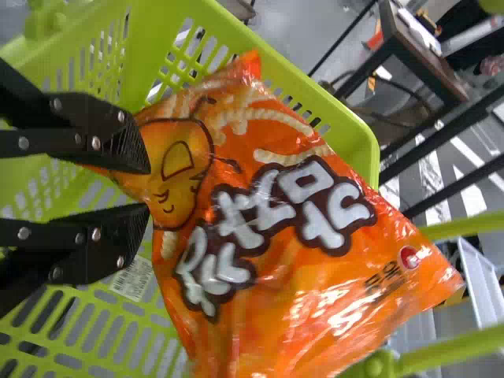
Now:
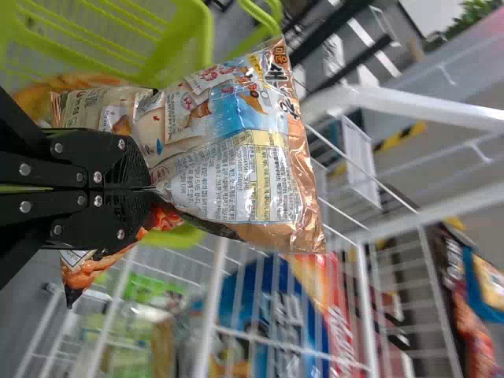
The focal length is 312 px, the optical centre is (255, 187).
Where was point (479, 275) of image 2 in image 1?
out of view
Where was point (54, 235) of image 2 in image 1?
on the gripper
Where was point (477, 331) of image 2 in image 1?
out of view
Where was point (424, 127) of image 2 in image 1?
out of view
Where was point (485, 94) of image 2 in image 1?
out of view
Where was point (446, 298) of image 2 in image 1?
out of view
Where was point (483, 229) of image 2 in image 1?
out of view
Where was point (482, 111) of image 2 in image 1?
out of view
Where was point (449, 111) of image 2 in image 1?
out of view
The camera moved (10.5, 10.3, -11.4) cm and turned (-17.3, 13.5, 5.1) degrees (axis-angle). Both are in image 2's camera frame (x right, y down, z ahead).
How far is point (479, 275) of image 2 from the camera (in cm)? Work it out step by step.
Same point in image 1: out of view, so can't triangulate
Estimated depth ~ 113.7 cm
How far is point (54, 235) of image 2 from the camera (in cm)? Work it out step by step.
Same point in image 1: it moves with the camera, so can't triangulate
Estimated depth ~ 11.2 cm
